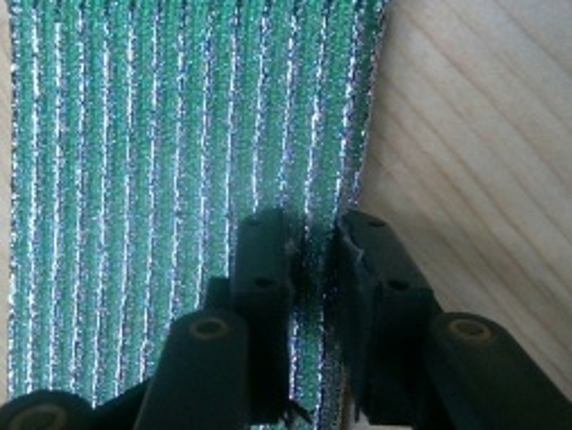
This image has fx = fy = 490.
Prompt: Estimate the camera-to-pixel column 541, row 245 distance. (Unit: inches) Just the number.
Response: 4.2

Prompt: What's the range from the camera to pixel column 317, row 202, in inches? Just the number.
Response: 3.9

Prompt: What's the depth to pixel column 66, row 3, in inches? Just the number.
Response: 4.1

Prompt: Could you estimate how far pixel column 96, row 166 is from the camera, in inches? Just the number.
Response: 4.4

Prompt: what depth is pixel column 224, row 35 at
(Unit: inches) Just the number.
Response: 3.8

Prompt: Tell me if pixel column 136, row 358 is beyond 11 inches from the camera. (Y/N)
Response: N

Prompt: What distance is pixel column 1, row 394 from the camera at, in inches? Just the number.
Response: 6.1

